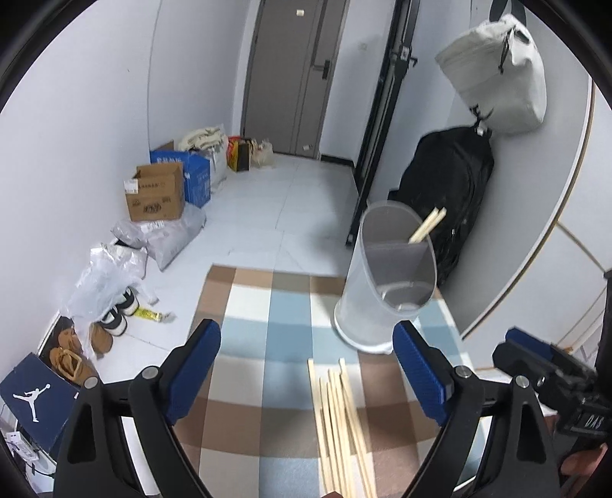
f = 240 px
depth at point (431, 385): 6.6 cm
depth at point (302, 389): 25.6 cm
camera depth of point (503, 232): 35.5 cm
